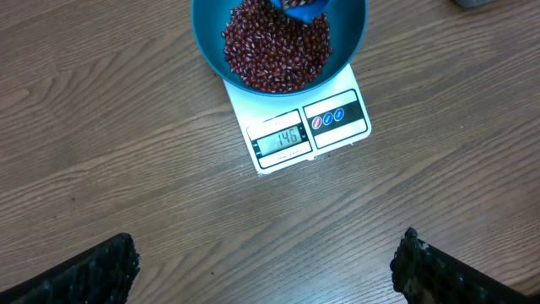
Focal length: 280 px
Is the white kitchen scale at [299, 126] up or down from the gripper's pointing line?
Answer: down
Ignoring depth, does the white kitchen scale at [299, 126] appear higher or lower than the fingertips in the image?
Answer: higher
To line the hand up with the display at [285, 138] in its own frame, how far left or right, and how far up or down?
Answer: right: 18 mm and down: 61 mm
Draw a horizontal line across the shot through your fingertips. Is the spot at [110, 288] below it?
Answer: yes
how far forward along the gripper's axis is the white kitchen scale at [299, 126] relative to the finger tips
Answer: 247 mm
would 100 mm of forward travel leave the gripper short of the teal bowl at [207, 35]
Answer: yes
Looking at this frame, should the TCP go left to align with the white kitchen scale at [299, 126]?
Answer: no
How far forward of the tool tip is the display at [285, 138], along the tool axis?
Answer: 241 mm
